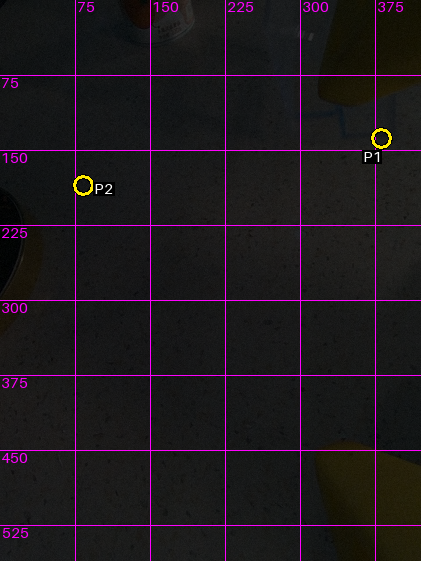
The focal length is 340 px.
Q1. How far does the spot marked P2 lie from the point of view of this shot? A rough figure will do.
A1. ~11 in.

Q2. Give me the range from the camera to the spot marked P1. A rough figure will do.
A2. ~10 in.

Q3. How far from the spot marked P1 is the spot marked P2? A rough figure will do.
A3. ~9 in.

